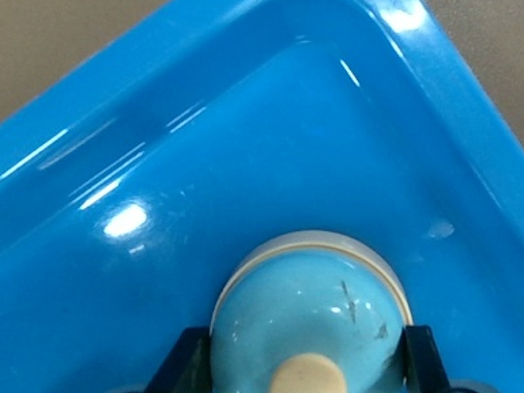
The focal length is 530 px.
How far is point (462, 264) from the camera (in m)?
0.174
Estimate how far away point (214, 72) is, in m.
0.155
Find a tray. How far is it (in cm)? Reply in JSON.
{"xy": [475, 101], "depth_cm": 14.0}
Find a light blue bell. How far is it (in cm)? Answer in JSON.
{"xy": [302, 340], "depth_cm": 13.3}
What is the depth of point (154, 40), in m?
0.137
